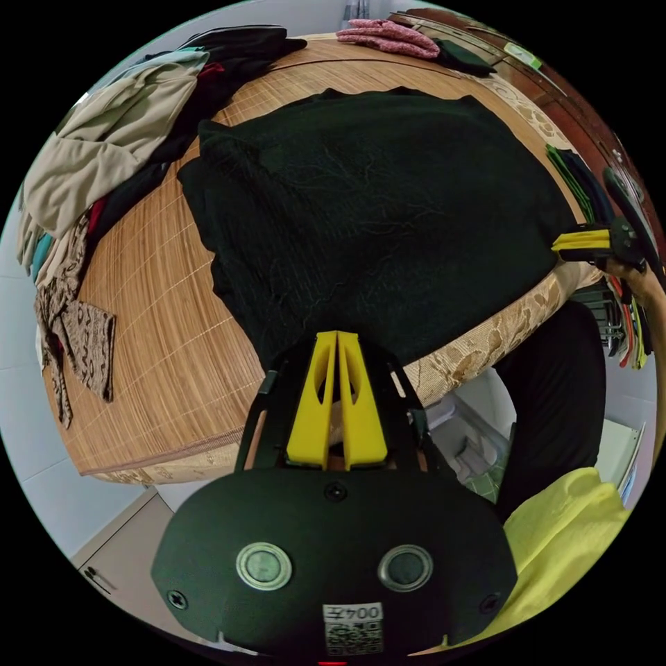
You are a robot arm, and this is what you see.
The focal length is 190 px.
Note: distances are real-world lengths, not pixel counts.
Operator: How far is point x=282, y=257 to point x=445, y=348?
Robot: 18.2 cm.
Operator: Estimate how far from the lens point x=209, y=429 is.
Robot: 18.1 cm.
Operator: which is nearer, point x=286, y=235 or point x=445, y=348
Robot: Point x=286, y=235.
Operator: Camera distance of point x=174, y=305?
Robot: 18.1 cm.
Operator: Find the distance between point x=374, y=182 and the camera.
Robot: 15.3 cm.
